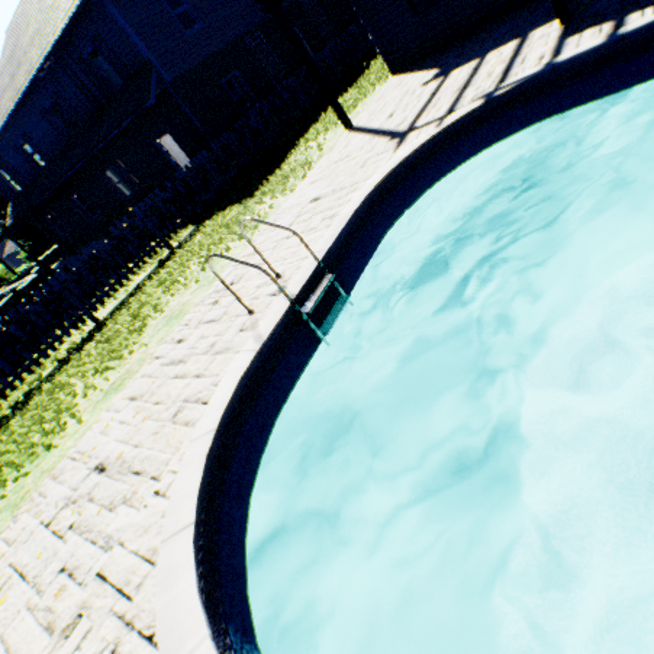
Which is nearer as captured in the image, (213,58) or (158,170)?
(213,58)

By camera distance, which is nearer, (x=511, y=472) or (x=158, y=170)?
(x=511, y=472)

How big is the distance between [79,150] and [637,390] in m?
22.6

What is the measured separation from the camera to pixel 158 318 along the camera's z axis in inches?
331

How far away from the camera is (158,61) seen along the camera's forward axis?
1562 centimetres

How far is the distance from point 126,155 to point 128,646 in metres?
21.1

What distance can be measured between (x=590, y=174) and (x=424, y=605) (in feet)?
20.4

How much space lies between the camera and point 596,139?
6.33 m

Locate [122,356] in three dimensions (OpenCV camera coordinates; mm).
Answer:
(-3385, 429, 7958)

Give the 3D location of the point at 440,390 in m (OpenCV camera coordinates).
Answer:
(1.62, 0.87, 6.68)

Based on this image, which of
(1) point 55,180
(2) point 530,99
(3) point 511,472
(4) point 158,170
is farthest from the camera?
(1) point 55,180

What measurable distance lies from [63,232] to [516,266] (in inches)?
1202

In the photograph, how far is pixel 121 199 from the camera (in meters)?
23.4

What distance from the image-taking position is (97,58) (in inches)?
844

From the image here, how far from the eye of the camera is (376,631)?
503cm

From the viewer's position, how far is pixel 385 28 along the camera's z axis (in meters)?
11.1

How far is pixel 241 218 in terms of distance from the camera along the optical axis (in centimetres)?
1009

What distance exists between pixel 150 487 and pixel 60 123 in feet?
73.2

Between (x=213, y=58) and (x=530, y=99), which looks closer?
(x=530, y=99)

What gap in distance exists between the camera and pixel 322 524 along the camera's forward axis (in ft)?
17.7

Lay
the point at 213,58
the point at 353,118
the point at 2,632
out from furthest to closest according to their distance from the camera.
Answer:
the point at 213,58 > the point at 353,118 > the point at 2,632

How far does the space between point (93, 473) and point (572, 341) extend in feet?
19.2

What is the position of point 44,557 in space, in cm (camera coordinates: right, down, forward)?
(-263, 211, 473)
